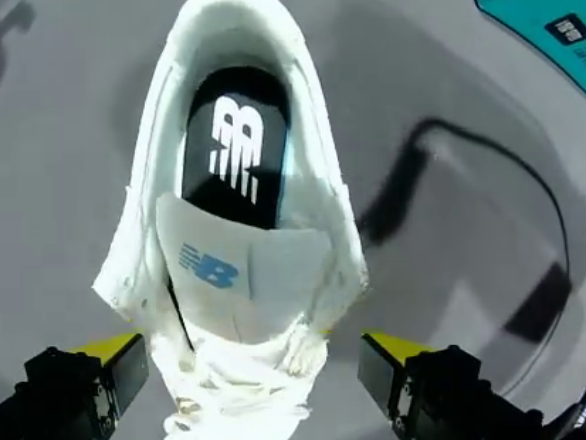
Operator: the depth at the black insole at column 243, row 149?
Robot: The black insole at column 243, row 149 sits about 15.8 cm away.
Operator: the depth at pixel column 17, row 154?
Robot: Pixel column 17, row 154 sits about 16.8 cm away.
Operator: the depth at pixel column 324, row 36?
Robot: Pixel column 324, row 36 sits about 20.3 cm away.
Operator: the depth at pixel column 311, row 33?
Robot: Pixel column 311, row 33 sits about 20.1 cm away.
